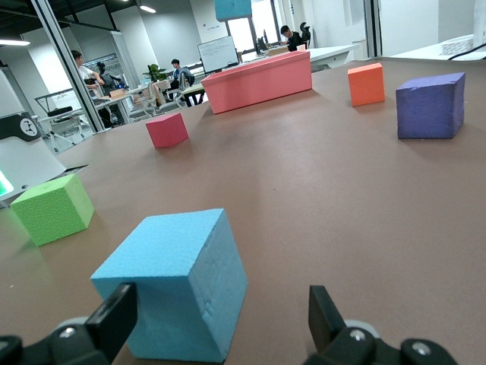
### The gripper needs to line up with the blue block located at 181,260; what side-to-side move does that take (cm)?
2.1 centimetres to the left.

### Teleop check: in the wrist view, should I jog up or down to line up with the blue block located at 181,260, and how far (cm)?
2.4 centimetres up.

